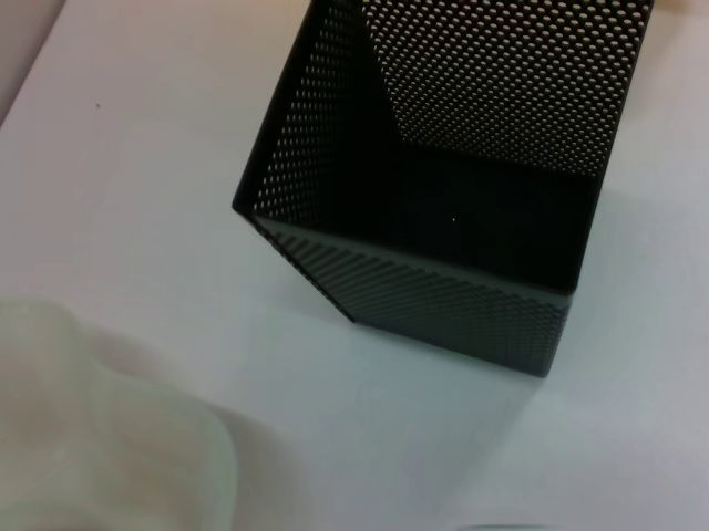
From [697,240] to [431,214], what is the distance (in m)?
0.088

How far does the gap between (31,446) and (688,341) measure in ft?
0.762

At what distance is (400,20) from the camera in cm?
18.5

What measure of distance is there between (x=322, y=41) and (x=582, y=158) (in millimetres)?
103

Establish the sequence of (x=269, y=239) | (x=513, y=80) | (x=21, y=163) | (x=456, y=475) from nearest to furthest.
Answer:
(x=269, y=239)
(x=513, y=80)
(x=456, y=475)
(x=21, y=163)

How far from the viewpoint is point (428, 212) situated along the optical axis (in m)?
0.249

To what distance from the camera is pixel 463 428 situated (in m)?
0.225

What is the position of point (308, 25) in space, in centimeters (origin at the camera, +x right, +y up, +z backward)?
(-0.9, 5.5, -15.4)

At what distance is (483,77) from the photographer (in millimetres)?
197

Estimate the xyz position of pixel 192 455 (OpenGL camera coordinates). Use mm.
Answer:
(-46, -56, -201)

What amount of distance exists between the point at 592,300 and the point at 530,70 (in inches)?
3.27

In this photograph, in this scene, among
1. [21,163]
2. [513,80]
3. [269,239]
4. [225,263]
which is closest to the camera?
[269,239]

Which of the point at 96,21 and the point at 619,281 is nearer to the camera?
the point at 619,281

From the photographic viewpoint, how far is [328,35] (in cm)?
16.6

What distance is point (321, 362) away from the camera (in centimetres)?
24.3

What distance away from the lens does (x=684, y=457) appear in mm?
208

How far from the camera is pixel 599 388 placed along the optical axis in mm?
219

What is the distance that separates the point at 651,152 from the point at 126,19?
0.771 ft

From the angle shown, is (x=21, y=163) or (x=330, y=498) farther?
(x=21, y=163)

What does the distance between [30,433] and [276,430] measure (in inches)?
3.58

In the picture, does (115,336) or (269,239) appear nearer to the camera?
(269,239)

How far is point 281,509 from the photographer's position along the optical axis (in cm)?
23.1

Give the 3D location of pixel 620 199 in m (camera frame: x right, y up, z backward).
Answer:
(0.095, 0.024, -0.236)
